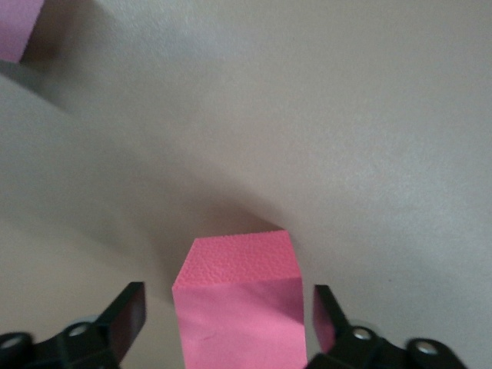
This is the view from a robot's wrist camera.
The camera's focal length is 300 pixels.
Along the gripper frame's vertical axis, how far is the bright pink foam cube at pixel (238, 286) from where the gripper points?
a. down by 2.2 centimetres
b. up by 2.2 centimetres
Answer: b
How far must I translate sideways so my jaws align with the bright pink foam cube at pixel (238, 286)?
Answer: right by 0.6 centimetres
